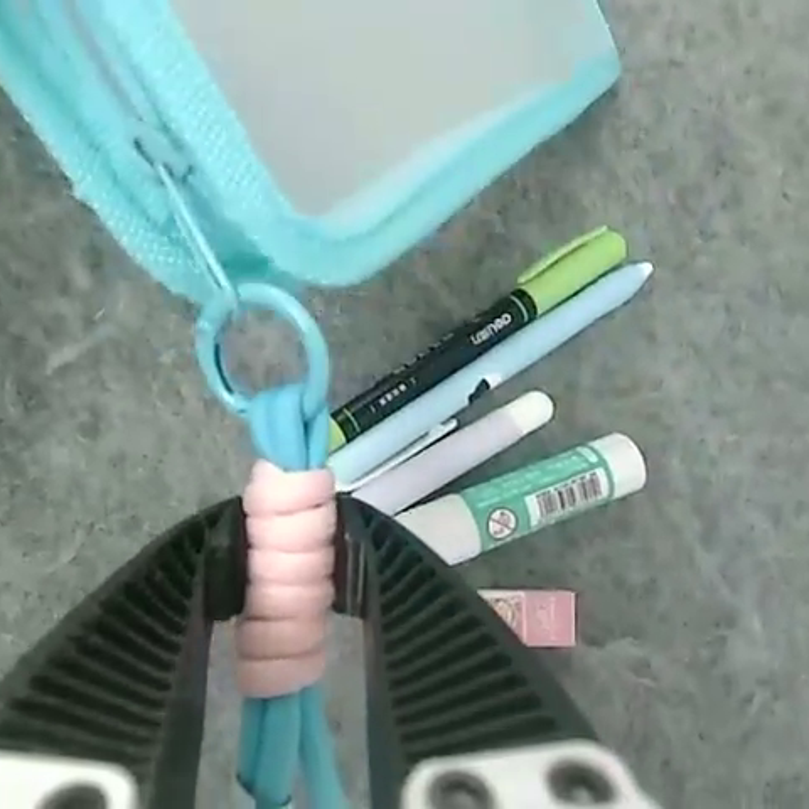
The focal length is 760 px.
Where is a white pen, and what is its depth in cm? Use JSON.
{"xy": [462, 447], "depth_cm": 23.6}
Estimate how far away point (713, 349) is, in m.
0.268
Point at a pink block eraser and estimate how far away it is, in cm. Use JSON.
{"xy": [533, 616], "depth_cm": 22.9}
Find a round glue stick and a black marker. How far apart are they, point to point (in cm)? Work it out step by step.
Round glue stick: at (533, 498), depth ≈ 23.1 cm
Black marker: at (481, 329), depth ≈ 24.0 cm
Difference in the image plane ≈ 5.4 cm
Depth difference = 24.0 − 23.1 = 0.9 cm
Distance = √(difference in the image plane² + depth difference²) = √(5.4² + 0.9²) = 5.5 cm
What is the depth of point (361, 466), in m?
0.227
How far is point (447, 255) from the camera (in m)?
0.248
